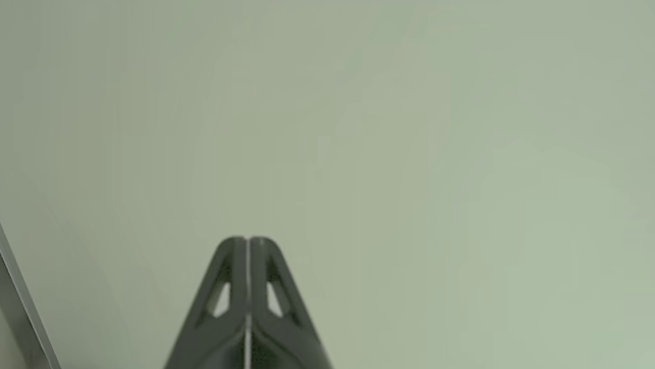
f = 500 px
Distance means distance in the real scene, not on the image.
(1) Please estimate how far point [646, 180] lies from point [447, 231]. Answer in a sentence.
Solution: The segment joining point [646, 180] and point [447, 231] has a length of 22.9 centimeters.
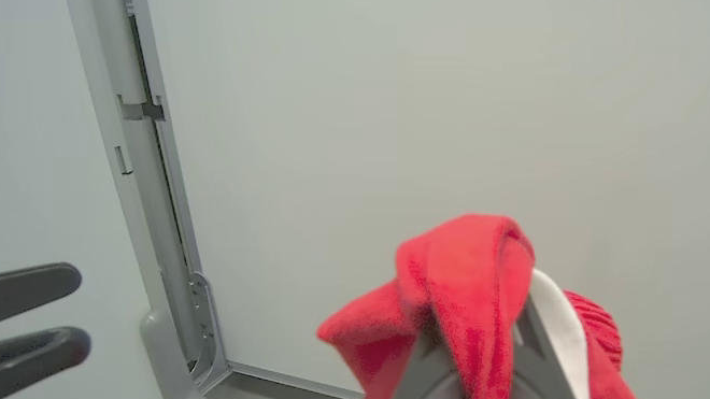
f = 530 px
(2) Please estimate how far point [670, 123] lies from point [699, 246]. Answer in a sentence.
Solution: The segment joining point [670, 123] and point [699, 246] has a length of 14.0 centimeters.
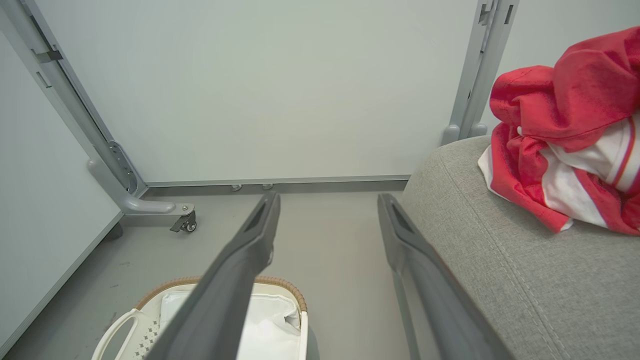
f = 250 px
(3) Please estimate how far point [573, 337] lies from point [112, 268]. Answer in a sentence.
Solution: The segment joining point [573, 337] and point [112, 268] has a length of 90.6 centimeters.
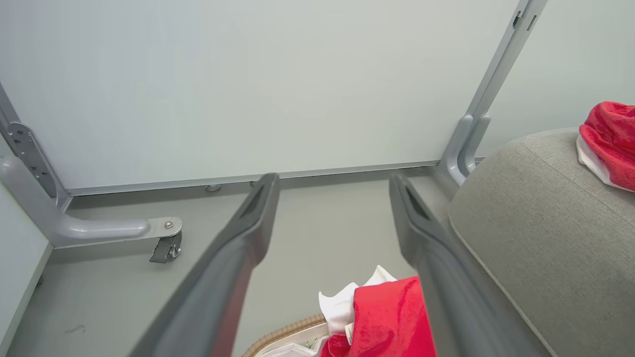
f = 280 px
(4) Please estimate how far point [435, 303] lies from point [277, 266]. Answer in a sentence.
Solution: The segment joining point [435, 303] and point [277, 266] has a length of 55.7 centimeters.
